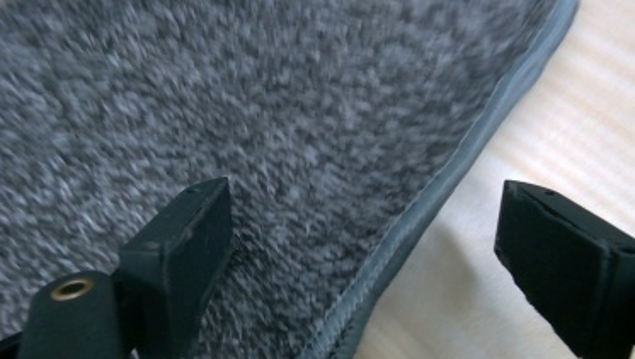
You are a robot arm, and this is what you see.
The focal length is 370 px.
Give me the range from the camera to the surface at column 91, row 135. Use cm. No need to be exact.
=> 10 cm
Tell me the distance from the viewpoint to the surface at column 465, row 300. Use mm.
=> 108 mm
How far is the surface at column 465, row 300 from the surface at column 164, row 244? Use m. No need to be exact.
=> 0.09 m
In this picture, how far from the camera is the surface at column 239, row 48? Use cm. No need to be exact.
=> 12 cm
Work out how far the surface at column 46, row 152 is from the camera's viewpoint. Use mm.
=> 100 mm
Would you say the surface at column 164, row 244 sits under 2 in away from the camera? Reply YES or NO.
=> NO
